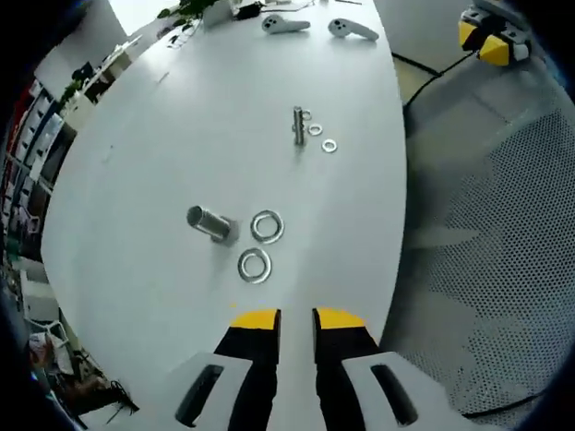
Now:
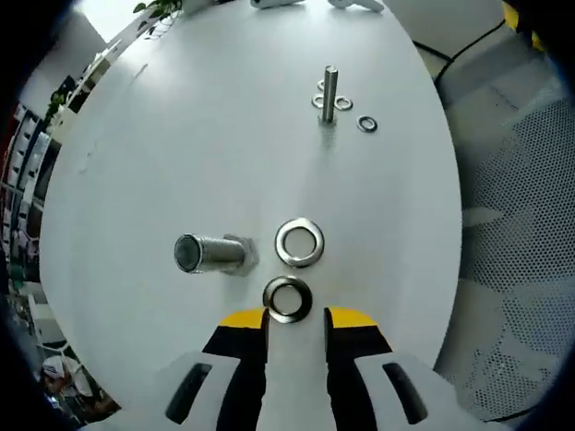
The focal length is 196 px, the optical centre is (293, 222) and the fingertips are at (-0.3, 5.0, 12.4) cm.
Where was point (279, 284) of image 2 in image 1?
[250, 255]
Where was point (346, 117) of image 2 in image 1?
[315, 141]
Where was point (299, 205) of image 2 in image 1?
[271, 202]
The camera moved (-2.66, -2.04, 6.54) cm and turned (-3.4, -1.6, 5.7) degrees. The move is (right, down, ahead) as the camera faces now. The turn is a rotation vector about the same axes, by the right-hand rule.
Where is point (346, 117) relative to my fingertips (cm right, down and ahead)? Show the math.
Same point in image 1: (315, 141)
Lens distortion: too large to triangulate
Depth by eye ≈ 16.4 cm
Right of the camera ≈ 5.1 cm
Down from the camera ≈ -10.1 cm
From the fingertips = (right, down, depth) - fingertips = (5.1, -10.1, 16.4) - (-0.3, 5.0, 12.4) = (5.4, -15.1, 4.0) cm
Between the fingers? no
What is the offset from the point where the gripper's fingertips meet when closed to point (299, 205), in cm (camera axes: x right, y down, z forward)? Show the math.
Same point in image 1: (271, 202)
Lens distortion: small
Corrected for the turn = (271, 202) rotated by (3.4, 1.6, -5.7) degrees = (274, 192)
Disparity in x = 274 - 299 = -25 px
Pixels from centre = 274 - 293 = -19 px
Depth = (focal length × move right - pixels from centre × move ahead) / disparity = (196 × (-2.66) - (-19) × 6.54) / (-25) = (-521.36 - (-124.26)) / (-25) = -397.1 / (-25) = 15.9 cm
Right of the camera = (x - centre x) × depth / focal length = (299 - 293) × 15.9 / 196 = 0.5 cm
Down from the camera = (y - centre y) × depth / focal length = (205 - 222) × 15.9 / 196 = -1.4 cm
From the fingertips = (right, down, depth) - fingertips = (0.5, -1.4, 15.9) - (-0.3, 5.0, 12.4) = (0.8, -6.4, 3.5) cm
Between the fingers? no
